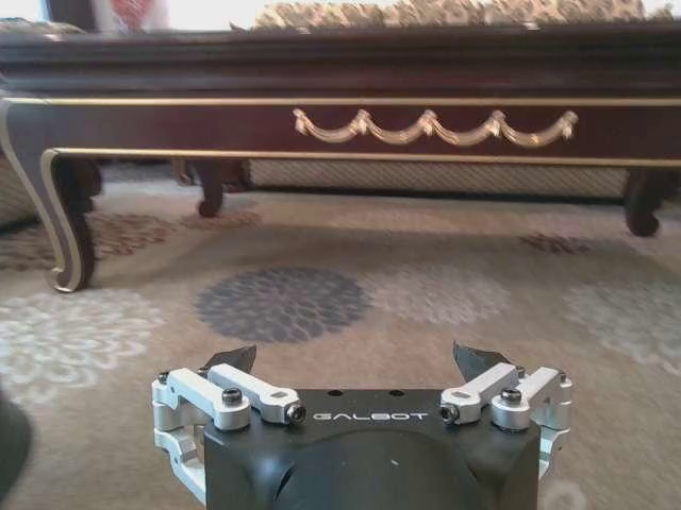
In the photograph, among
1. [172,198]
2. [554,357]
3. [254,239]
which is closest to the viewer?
[554,357]

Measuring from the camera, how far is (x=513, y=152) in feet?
2.253

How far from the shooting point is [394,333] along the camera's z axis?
0.765 meters

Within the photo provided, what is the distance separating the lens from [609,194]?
68.19 inches

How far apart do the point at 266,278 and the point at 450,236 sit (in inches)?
25.54

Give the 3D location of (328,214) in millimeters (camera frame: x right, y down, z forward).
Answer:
(-27, -167, 1605)

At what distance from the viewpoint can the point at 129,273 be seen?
40.73 inches

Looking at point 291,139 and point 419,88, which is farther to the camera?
point 291,139

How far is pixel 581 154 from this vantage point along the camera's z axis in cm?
67.1

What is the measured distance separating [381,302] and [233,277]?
367mm

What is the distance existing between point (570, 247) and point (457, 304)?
1.940ft

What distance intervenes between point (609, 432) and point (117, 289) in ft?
3.131

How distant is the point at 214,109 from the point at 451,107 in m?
0.408

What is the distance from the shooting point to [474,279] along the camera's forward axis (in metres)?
0.996

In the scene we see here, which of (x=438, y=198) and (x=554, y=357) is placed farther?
(x=438, y=198)

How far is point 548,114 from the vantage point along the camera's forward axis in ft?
2.148

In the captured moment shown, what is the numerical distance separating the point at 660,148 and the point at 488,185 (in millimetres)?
1156

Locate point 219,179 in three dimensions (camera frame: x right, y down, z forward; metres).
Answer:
(-0.430, -0.294, 1.552)

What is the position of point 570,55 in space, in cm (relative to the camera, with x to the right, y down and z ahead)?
(35.0, -30.1, 61.4)

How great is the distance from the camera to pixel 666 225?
4.802ft

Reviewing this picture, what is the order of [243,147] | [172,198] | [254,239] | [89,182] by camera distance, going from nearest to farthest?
[243,147] → [254,239] → [89,182] → [172,198]

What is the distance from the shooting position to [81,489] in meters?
0.447

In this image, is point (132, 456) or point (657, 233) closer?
point (132, 456)
